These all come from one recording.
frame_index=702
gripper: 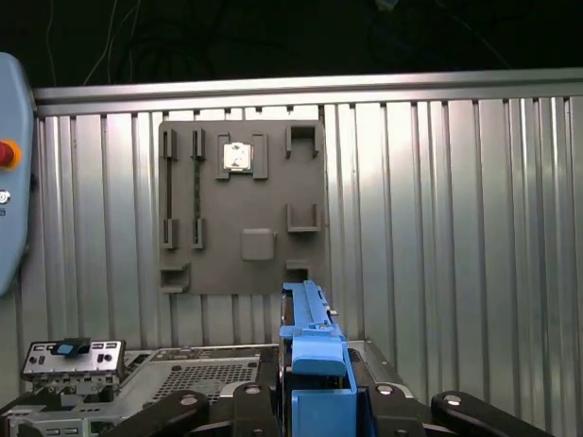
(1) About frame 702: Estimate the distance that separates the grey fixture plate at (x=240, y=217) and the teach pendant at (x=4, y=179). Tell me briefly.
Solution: Straight line: 28.3 centimetres.
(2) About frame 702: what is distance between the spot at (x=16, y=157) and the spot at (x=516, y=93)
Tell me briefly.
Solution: Just about 62.7 centimetres.
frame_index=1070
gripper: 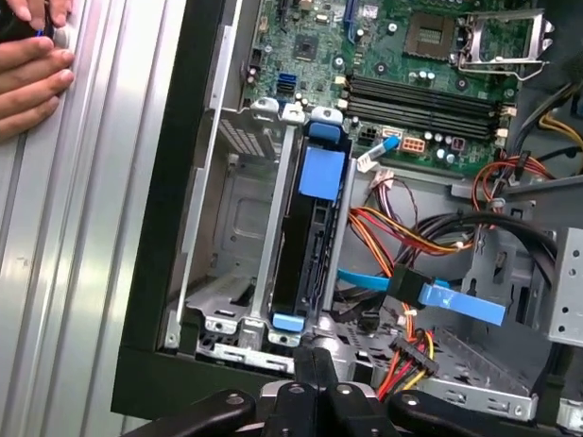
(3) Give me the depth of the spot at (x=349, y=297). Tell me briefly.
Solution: Its depth is about 28.9 centimetres.
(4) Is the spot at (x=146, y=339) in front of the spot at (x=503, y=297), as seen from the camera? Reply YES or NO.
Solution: YES.
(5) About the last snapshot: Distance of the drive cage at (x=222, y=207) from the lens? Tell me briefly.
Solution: 35.8 centimetres.
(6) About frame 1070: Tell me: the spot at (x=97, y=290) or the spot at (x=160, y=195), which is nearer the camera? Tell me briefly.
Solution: That would be the spot at (x=160, y=195).
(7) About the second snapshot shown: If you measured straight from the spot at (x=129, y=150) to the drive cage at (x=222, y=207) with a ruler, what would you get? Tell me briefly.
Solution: They're about 10.9 centimetres apart.
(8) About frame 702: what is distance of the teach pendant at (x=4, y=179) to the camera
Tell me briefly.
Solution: It's roughly 43.7 centimetres from the lens.
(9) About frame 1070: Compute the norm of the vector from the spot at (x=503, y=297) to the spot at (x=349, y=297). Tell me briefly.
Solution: Just about 12.3 centimetres.
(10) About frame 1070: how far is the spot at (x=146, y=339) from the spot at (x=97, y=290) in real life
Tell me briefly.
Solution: I get 21.4 centimetres.
